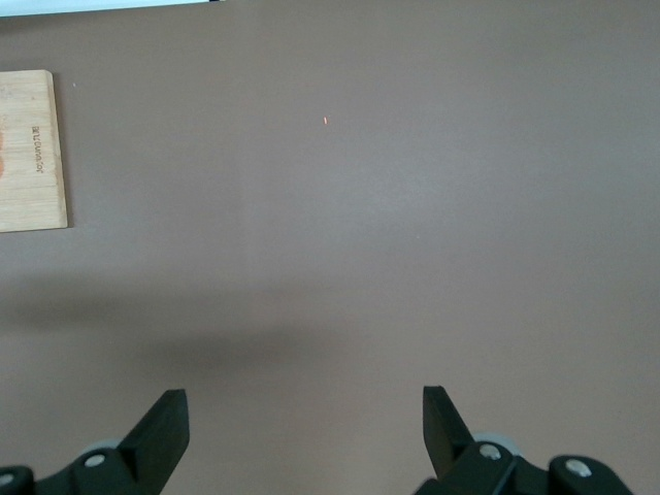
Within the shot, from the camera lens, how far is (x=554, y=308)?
2.064 ft

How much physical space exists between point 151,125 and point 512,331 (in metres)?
0.654

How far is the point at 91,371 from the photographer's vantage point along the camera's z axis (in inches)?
24.92

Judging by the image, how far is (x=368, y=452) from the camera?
2.092 feet

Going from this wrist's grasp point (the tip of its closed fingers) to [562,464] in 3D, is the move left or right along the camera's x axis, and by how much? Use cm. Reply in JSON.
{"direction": "right", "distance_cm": 6.7}

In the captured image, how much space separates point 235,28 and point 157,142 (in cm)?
21.5

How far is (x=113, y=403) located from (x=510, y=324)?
647 mm

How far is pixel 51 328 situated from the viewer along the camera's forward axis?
24.81 inches

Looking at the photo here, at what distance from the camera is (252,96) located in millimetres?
618

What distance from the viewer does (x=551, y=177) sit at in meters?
0.622

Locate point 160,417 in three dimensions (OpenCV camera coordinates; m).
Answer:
(-0.055, 0.054, 0.126)

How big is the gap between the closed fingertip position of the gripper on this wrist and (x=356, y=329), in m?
0.474

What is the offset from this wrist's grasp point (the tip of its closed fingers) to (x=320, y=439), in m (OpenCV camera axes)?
(-0.009, 0.246, 0.473)

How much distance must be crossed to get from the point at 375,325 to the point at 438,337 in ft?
0.334

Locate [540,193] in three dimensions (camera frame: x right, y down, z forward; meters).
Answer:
(0.327, -0.088, 0.623)

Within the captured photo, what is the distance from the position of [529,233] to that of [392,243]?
8.54 inches

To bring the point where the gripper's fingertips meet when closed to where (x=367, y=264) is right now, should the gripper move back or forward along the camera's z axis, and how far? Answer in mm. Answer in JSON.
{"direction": "forward", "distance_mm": 463}

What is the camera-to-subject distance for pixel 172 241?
62.6cm

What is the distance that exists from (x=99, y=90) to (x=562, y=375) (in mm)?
860

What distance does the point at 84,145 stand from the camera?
2.035ft

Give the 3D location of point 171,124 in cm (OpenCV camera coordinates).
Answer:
(-25.1, -19.5, 61.9)

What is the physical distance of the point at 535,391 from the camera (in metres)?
0.634
